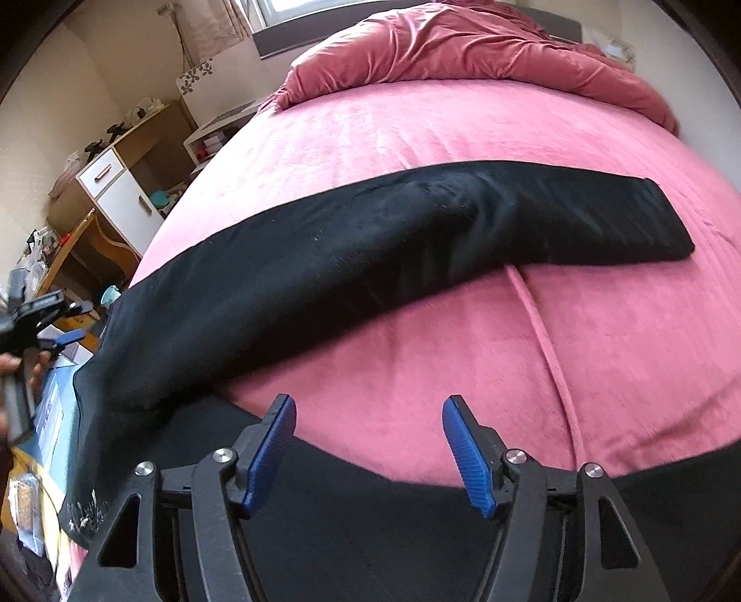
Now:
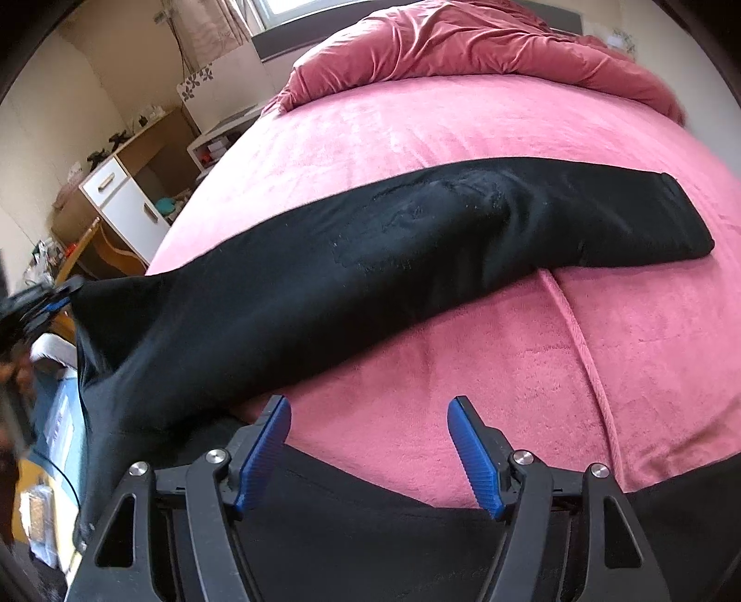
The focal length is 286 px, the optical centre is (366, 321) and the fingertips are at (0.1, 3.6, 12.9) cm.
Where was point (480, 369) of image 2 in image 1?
[442, 355]
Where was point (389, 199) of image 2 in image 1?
[368, 198]
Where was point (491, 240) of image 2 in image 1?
[458, 237]
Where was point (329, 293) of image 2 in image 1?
[305, 282]
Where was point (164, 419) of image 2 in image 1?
[150, 397]
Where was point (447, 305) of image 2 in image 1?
[414, 296]
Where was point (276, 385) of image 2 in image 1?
[257, 365]
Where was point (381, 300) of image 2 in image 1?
[352, 289]
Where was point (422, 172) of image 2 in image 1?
[403, 173]
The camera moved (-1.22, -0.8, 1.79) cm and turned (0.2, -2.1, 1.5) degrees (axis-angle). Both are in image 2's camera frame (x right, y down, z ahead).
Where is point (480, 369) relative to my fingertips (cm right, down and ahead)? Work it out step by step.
Match in image 1: (442, 355)
Lens distortion: too large to triangulate
Depth: about 16.2 cm
Right of the camera: about 6.9 cm
Down from the camera: about 2.9 cm
From the fingertips = (right, down, depth) - fingertips = (6.9, 2.9, 16.2) - (0.1, 3.6, 12.9) = (6.8, -0.7, 3.3) cm
Is that point where the fingertips would close? no
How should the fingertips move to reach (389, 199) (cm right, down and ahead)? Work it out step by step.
Match in image 1: (368, 198)
Lens distortion: too large to triangulate
Depth: about 22.3 cm
Right of the camera: about 1.9 cm
Down from the camera: about -10.2 cm
From the fingertips = (right, down, depth) - fingertips = (1.9, -10.2, 22.3) - (0.1, 3.6, 12.9) = (1.8, -13.8, 9.4) cm
Is that point where the fingertips would close? no
